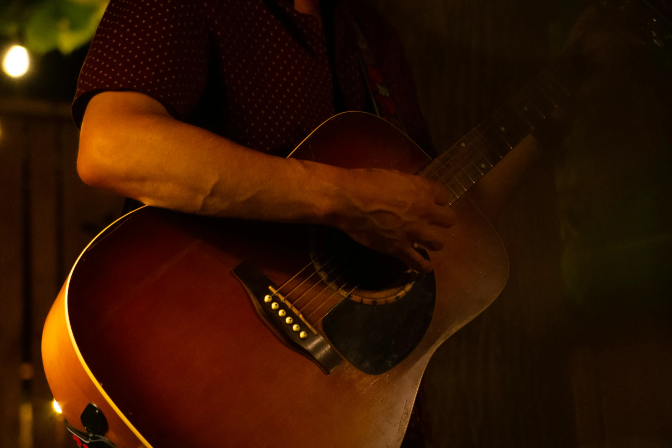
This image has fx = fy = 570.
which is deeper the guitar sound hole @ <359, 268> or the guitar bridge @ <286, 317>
guitar sound hole

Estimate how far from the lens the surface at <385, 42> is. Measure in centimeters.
95.1

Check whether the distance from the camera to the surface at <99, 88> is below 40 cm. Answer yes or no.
no

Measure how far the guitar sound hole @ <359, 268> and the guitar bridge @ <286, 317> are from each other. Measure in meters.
0.128

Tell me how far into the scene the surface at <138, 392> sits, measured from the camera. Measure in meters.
0.506

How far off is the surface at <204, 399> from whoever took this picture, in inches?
20.9

